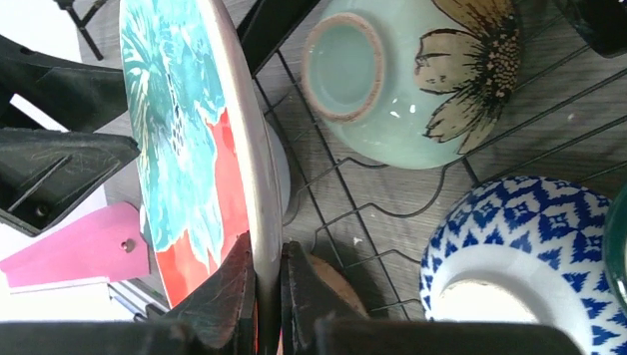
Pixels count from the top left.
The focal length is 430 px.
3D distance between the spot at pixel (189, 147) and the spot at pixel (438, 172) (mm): 147
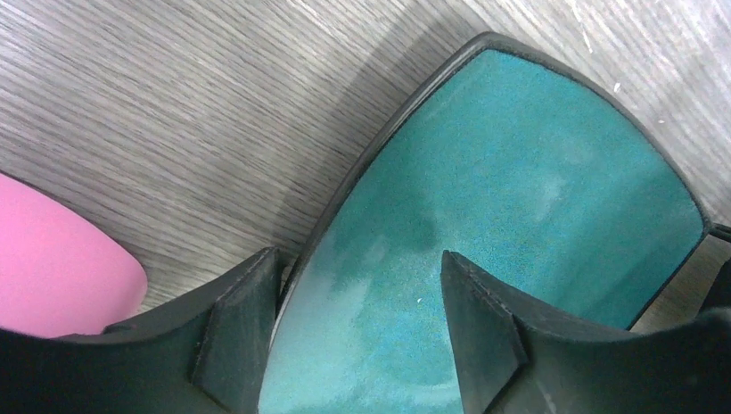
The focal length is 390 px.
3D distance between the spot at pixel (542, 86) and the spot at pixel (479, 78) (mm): 26
